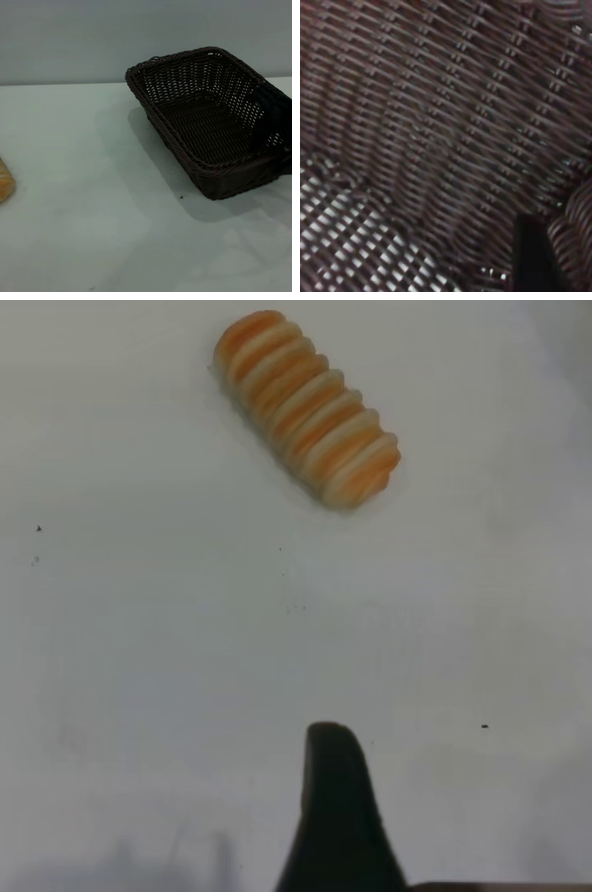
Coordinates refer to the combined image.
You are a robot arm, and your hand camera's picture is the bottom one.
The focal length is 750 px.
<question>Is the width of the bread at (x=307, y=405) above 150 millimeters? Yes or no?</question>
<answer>No</answer>
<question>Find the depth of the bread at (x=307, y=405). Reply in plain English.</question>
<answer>The bread at (x=307, y=405) appears at a camera distance of 47.2 centimeters.</answer>
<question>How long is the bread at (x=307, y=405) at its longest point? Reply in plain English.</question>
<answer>The actual length of the bread at (x=307, y=405) is close to 14.6 centimeters.</answer>
